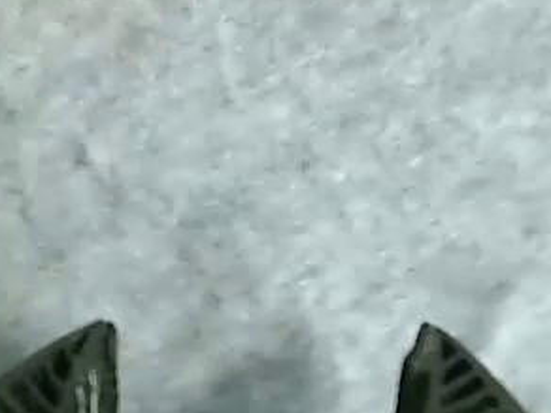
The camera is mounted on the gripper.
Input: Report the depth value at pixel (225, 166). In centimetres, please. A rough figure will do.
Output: 16
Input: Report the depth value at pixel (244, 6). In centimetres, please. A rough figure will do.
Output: 17
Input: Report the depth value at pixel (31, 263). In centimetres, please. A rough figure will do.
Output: 15
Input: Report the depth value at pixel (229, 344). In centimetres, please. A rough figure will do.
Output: 15
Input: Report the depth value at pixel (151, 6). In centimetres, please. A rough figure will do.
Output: 17
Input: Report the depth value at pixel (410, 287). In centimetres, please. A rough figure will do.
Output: 15
